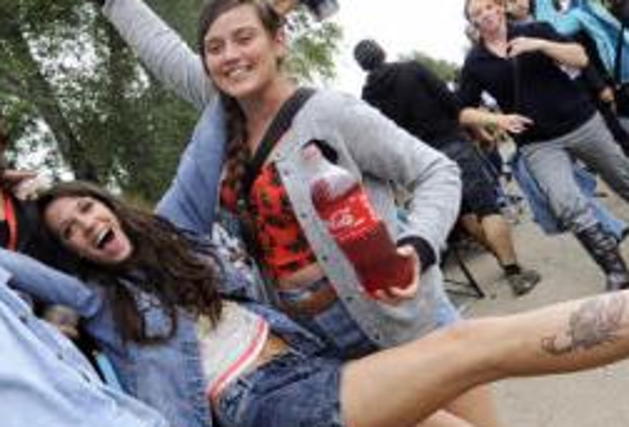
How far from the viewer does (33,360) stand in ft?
4.78

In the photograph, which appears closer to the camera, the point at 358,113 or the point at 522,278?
the point at 358,113

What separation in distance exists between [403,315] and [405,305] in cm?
3

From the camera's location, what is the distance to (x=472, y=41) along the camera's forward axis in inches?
255

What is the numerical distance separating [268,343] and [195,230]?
55cm

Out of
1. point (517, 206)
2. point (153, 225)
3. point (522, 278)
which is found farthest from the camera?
point (517, 206)

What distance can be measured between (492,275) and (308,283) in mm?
5516

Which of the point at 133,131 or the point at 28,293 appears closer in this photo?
the point at 28,293

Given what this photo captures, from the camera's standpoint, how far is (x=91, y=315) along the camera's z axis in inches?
79.6

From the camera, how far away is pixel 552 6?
20.9 feet

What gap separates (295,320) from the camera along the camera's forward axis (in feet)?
7.56

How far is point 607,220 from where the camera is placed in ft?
19.7

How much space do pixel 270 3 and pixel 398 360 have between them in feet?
4.17

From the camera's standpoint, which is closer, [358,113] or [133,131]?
[358,113]

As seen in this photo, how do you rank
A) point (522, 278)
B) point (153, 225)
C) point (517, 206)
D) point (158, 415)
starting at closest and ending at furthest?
point (158, 415) < point (153, 225) < point (522, 278) < point (517, 206)

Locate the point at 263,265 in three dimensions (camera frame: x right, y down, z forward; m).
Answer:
(-0.16, 0.16, 2.39)

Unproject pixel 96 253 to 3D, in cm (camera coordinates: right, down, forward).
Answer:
(-59, 11, 211)

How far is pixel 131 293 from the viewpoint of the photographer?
2028 mm

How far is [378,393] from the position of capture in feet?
5.59

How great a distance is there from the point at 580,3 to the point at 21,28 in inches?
336

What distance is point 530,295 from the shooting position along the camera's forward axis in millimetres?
6371

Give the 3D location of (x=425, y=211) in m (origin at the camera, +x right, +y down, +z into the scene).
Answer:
(0.29, 0.00, 2.30)

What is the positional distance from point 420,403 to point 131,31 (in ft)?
5.70
